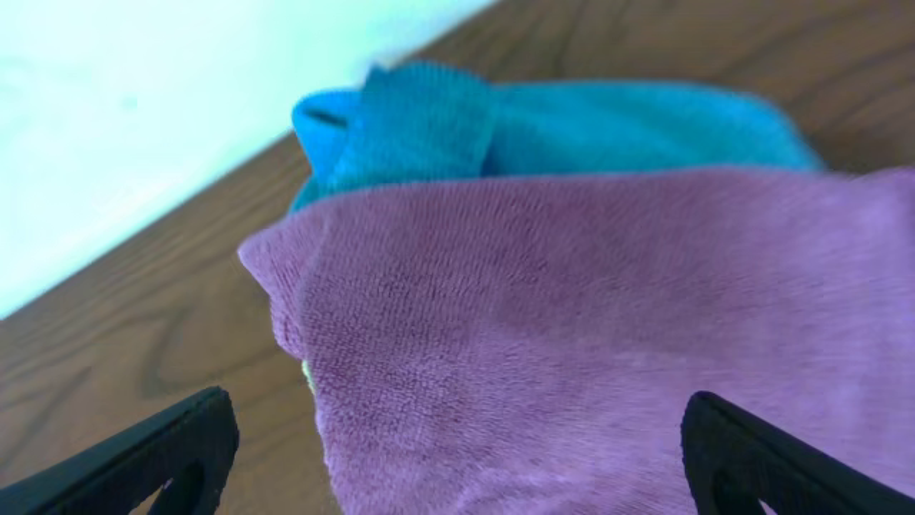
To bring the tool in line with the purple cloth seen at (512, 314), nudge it right.
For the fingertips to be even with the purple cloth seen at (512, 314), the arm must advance 57 millimetres.
